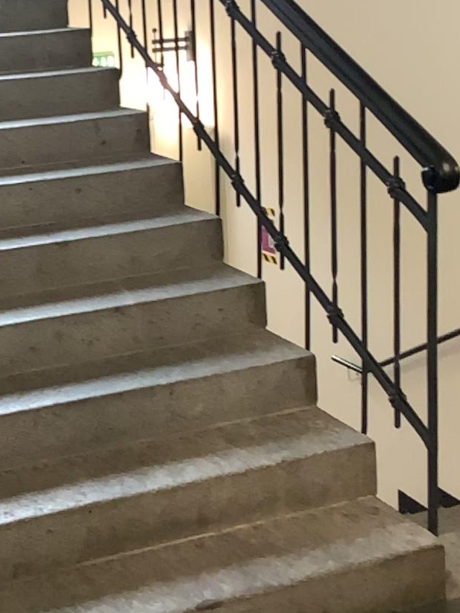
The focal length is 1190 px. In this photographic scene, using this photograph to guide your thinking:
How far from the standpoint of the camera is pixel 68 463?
3085 millimetres

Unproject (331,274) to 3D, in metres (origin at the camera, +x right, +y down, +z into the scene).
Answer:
(0.29, -0.10, 3.47)

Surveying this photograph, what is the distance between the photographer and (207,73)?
4028 millimetres

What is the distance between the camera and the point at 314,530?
10.2 ft

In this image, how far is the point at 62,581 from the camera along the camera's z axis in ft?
9.32

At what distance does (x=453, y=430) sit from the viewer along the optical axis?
12.2ft

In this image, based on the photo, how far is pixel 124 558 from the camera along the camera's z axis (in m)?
2.93

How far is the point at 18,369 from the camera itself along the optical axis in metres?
3.32

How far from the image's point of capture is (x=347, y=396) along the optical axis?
11.5 ft

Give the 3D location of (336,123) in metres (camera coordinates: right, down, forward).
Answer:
(0.30, -0.52, 3.35)

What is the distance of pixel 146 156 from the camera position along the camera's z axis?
429cm

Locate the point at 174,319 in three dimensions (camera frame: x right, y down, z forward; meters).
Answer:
(-0.17, 0.04, 3.59)
